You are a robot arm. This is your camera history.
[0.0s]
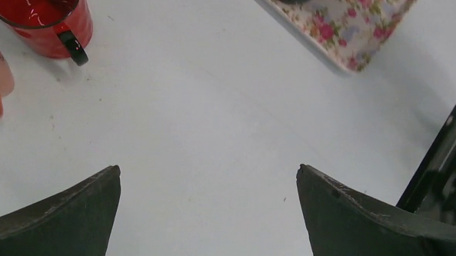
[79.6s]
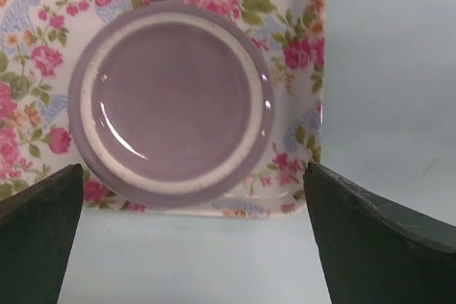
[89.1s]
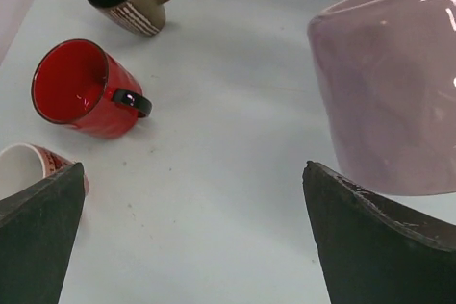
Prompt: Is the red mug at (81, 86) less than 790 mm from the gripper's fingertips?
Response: yes

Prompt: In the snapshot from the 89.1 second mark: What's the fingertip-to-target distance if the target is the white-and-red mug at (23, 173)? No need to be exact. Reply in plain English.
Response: Approximately 304 mm.

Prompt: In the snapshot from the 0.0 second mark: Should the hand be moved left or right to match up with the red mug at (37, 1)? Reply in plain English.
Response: Left.

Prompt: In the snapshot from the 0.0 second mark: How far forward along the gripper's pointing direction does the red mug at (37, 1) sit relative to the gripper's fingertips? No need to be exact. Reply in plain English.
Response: Close to 263 mm.

